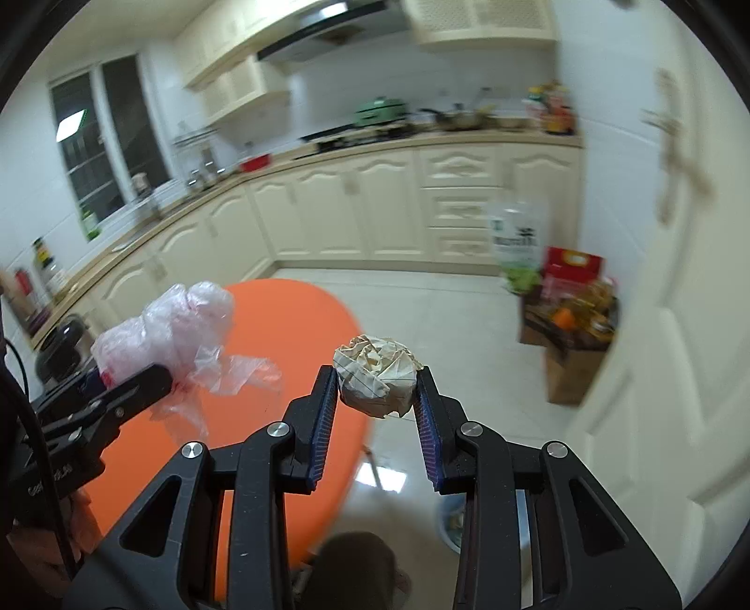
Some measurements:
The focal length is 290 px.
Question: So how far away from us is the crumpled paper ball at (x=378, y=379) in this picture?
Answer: 10 cm

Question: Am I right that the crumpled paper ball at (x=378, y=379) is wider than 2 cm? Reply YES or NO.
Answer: YES

